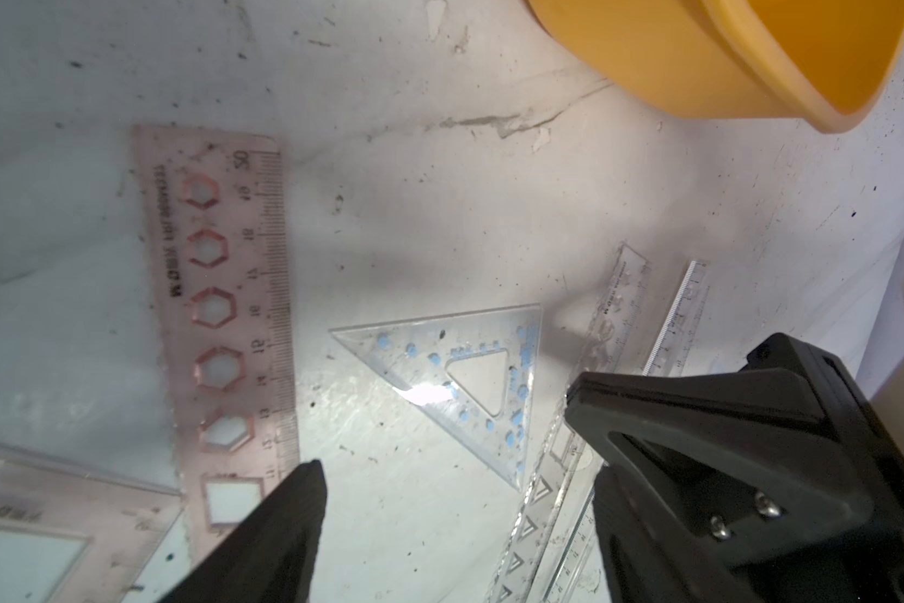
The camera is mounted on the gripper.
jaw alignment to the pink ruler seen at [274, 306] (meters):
left: 0.055; up: 0.034
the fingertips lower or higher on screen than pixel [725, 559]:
higher
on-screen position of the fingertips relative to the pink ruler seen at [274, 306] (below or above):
below
